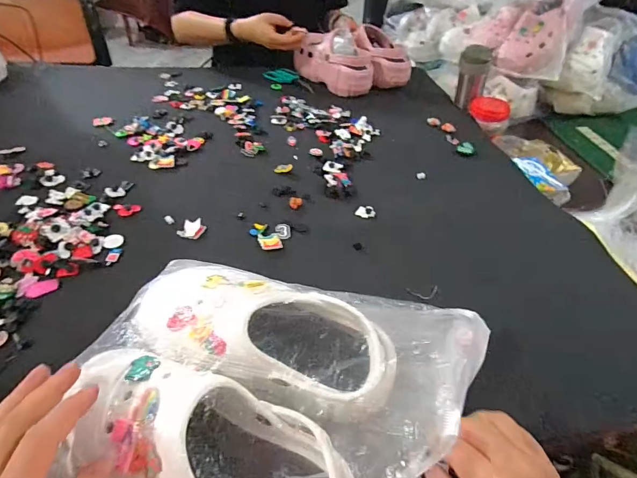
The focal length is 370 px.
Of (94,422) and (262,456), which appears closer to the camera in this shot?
(262,456)

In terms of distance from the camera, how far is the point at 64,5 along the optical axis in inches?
71.43

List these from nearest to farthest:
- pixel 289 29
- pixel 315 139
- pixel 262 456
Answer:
1. pixel 262 456
2. pixel 315 139
3. pixel 289 29

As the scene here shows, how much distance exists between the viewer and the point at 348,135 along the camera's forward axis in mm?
758

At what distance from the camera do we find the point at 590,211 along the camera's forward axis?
0.787m

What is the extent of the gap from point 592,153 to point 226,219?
0.974 metres

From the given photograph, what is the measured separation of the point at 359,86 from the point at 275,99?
204mm

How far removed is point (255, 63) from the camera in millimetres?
1031

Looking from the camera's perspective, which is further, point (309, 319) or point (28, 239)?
point (28, 239)

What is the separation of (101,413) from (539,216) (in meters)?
0.673

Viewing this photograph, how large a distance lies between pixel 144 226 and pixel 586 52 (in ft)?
3.972

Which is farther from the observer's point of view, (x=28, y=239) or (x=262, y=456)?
(x=28, y=239)

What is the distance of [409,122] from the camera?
81.6 centimetres

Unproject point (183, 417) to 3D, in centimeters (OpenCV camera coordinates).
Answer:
(-9.0, 12.0, 25.2)

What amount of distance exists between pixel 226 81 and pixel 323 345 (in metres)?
0.811

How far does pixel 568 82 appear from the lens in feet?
3.477

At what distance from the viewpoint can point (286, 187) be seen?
623 mm

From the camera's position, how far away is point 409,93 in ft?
3.048

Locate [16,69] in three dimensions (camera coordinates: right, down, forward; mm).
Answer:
(-723, -405, 896)

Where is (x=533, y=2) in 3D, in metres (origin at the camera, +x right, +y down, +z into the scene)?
(0.592, -0.652, 1.033)

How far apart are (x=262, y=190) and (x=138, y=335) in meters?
0.345

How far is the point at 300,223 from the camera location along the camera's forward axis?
1.870 feet

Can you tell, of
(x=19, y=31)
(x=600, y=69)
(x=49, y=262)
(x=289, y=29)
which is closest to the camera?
(x=49, y=262)
